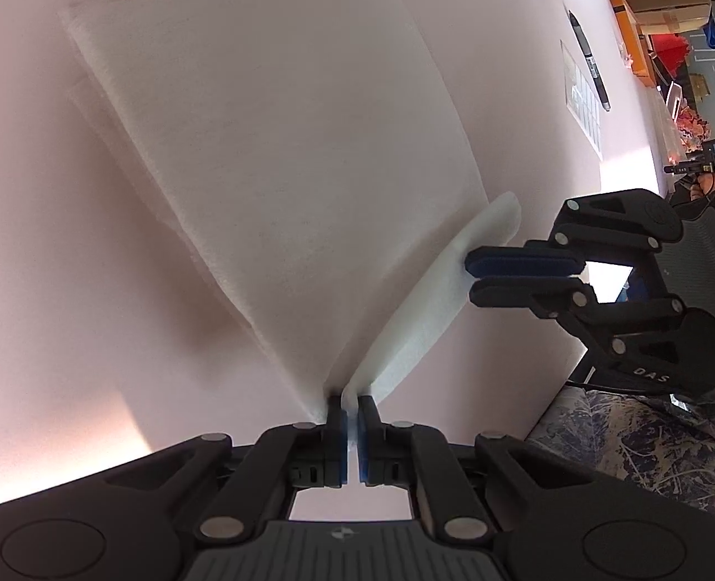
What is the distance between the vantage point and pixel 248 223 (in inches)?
5.19

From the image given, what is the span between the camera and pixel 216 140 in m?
0.12

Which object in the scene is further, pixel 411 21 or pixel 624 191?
pixel 624 191

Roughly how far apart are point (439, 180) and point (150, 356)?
0.15 m

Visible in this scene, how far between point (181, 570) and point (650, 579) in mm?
68

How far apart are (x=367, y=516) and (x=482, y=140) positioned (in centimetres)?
21.3

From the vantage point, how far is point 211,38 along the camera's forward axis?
0.12 m

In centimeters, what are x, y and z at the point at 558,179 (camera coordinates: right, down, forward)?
(16.8, -9.4, 31.1)

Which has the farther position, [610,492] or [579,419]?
[579,419]

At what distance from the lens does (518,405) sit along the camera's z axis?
0.913 feet

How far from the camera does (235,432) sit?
0.13 meters

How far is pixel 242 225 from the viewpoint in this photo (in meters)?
0.13

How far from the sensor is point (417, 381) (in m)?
0.20

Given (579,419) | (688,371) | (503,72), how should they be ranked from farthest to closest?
1. (579,419)
2. (503,72)
3. (688,371)

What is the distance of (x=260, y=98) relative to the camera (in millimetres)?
131

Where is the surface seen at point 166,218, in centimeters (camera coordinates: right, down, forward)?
(-5.6, -2.2, 11.3)

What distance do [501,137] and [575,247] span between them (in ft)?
0.31

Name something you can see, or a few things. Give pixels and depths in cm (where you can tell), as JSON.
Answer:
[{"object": "white non-woven shopping bag", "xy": [286, 169], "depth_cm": 14.1}, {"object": "clear sheet", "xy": [583, 96]}, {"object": "pink table", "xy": [8, 280], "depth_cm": 8.1}, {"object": "black pen", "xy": [589, 60], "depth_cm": 40.2}]
